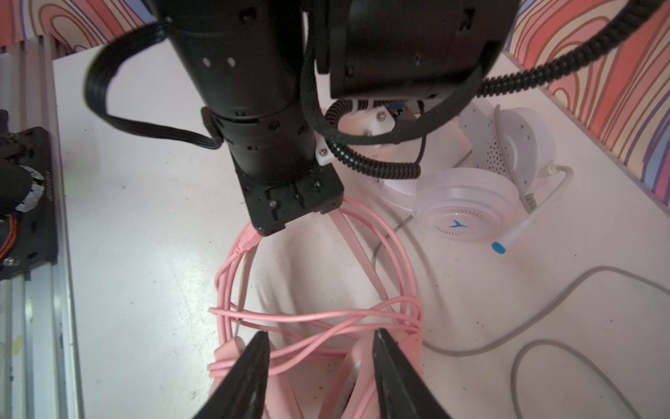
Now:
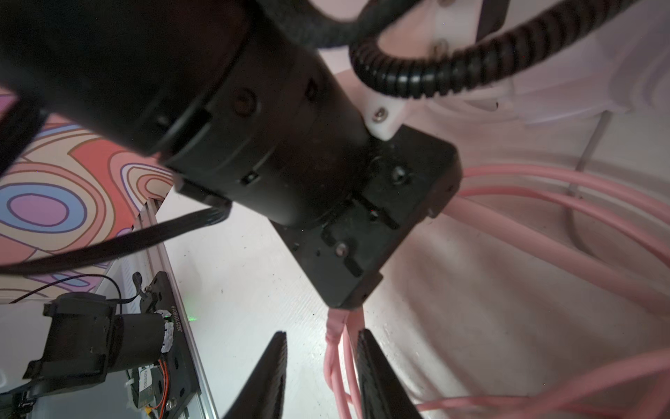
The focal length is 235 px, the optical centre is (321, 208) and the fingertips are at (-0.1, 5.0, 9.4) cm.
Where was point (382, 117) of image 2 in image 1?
[324, 153]
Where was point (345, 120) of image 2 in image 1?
[307, 144]
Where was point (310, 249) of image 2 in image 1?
[255, 195]
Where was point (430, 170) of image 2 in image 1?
[329, 192]
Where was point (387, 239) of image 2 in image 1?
[296, 211]
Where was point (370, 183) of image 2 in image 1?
[302, 180]
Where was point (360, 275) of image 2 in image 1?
[277, 220]
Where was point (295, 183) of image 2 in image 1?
[268, 161]
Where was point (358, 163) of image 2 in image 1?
[302, 168]
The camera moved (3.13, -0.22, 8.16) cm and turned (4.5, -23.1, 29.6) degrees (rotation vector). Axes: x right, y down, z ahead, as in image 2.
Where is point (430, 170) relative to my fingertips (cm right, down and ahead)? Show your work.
Same point in image 1: (329, 192)
Lens distortion: small, but non-square pixels can throw off triangulation
Depth by eye ≈ 7.7 cm
Right of the camera = (x - centre x) · depth / focal length = (430 - 321) · 7.7 / 235 = 3.6 cm
Down from the camera = (y - centre y) · depth / focal length = (170 - 208) · 7.7 / 235 = -1.2 cm
Offset = (right, down, depth) - fingertips = (3.6, -1.2, 7.7) - (-0.1, 5.0, 9.4) = (3.7, -6.2, -1.7) cm
Between the fingers? no
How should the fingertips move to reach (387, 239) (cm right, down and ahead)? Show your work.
Same point in image 1: (296, 211)
Lens distortion: small, but non-square pixels can throw off triangulation
Depth by eye ≈ 7.8 cm
Right of the camera = (x - centre x) · depth / focal length = (387 - 321) · 7.8 / 235 = 2.2 cm
Down from the camera = (y - centre y) · depth / focal length = (239 - 208) · 7.8 / 235 = 1.0 cm
Offset = (right, down, depth) - fingertips = (2.2, 1.0, 7.8) - (-0.1, 5.0, 9.4) = (2.3, -4.0, -1.6) cm
Between the fingers? no
